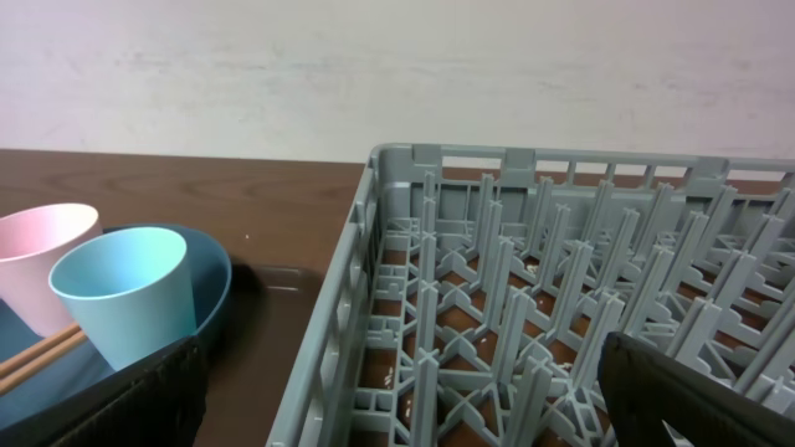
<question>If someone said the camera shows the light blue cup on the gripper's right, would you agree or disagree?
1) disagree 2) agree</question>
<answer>1)</answer>
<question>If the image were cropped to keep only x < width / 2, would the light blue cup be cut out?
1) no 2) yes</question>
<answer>1)</answer>
